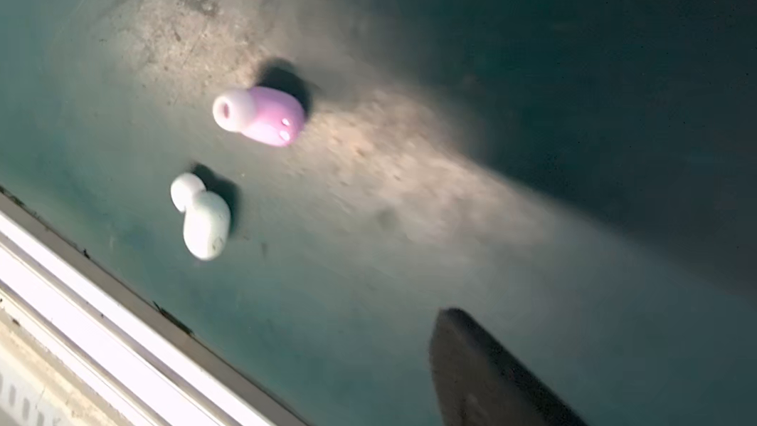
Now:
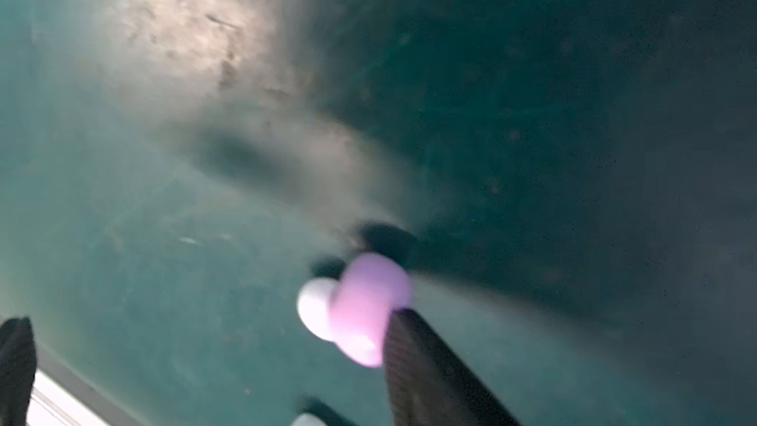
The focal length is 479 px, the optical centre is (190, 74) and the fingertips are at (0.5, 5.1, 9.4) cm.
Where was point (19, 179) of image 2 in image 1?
out of view
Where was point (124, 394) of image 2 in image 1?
[67, 213]
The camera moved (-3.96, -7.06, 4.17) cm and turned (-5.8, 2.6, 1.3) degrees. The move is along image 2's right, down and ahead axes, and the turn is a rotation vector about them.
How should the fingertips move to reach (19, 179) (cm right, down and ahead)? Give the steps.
Match in image 1: out of view, so can't triangulate
Depth by eye ≈ 15.5 cm
Right of the camera ≈ -5.6 cm
Down from the camera ≈ 3.2 cm
Offset = (right, down, depth) − fingertips = (-5.6, 3.2, 15.5) − (0.5, 5.1, 9.4) = (-6.1, -1.9, 6.1) cm
Between the fingers? no
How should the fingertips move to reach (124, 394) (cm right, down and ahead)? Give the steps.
Match in image 1: (67, 213)
Lens distortion: small
Without the rotation = (67, 213) rotated by (5.8, -2.6, -1.3) degrees = (49, 166)
Parallax in y = 166 − 394 = -228 px
Pixels from centre = 166 − 74 = 92 px
Depth = (focal length × move down − pixels from centre × move ahead) / parallax = (479 × (-7.06) − 92 × 4.17) / (-228) = (-3381.74 − 383.64) / (-228) = -3765.38 / (-228) = 16.5 cm
Right of the camera ≈ -2.3 cm
Down from the camera ≈ 10.3 cm
Offset = (right, down, depth) − fingertips = (-2.3, 10.3, 16.5) − (0.5, 5.1, 9.4) = (-2.8, 5.2, 7.1) cm
Between the fingers? no
